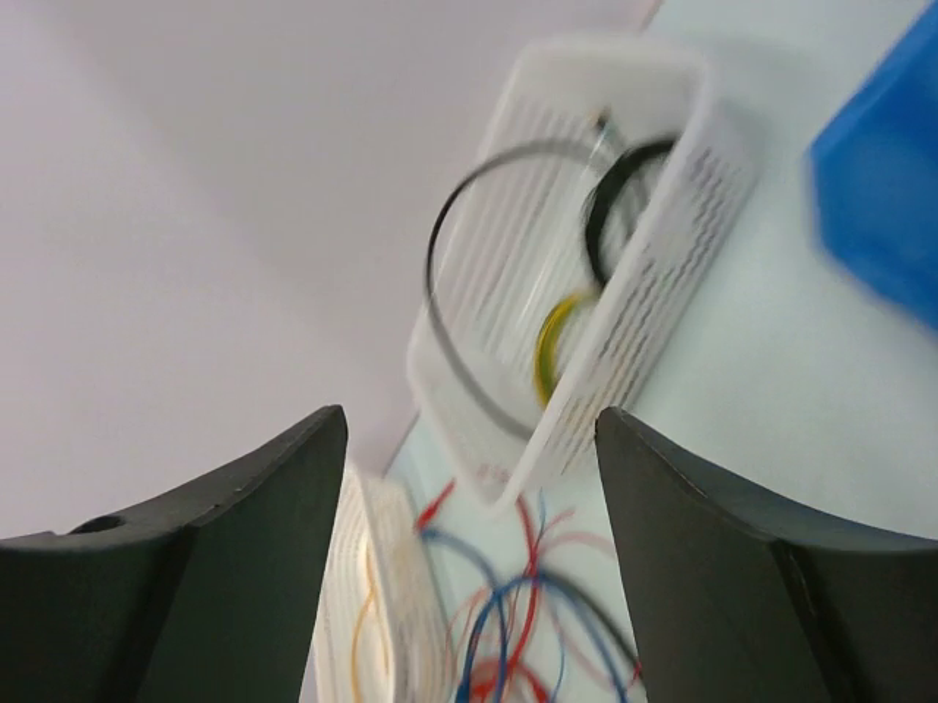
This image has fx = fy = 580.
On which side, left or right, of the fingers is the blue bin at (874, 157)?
right
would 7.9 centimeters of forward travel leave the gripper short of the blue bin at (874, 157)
yes
